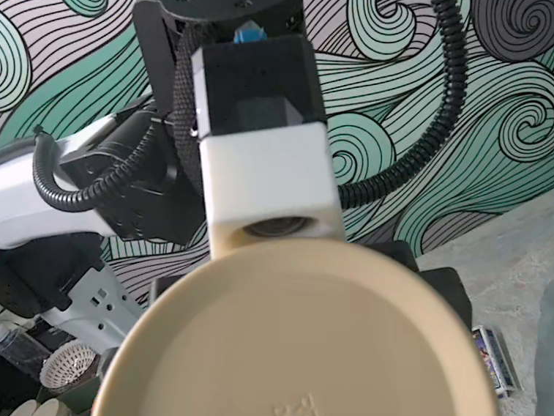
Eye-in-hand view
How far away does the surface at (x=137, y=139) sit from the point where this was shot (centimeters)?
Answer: about 29.2 cm
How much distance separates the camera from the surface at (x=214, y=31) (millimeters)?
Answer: about 187 mm
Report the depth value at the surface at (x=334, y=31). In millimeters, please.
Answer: about 690 mm
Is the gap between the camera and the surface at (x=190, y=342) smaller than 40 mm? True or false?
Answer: false
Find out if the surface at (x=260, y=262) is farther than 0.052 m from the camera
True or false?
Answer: true
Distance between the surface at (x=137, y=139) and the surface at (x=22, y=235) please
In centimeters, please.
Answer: about 18.7 cm
